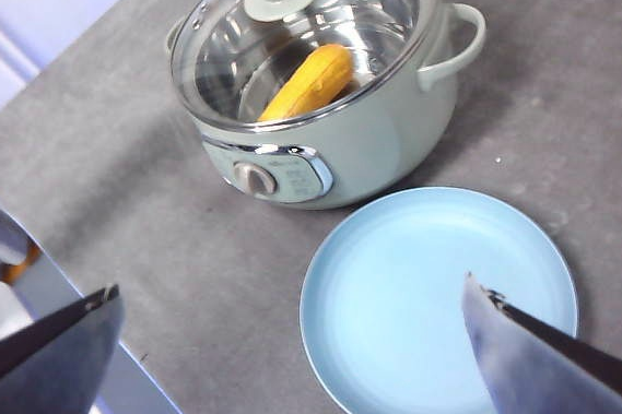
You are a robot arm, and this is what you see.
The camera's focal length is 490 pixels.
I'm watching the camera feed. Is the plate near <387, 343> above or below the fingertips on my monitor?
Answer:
Below.
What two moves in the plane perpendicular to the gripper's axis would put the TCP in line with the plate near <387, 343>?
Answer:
Right: 7.0 cm, then down: 16.6 cm.
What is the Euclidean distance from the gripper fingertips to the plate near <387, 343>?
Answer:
Roughly 26.8 cm.
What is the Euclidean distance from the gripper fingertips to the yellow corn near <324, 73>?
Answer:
Roughly 35.4 cm.
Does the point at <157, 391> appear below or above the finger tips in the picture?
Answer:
Below.
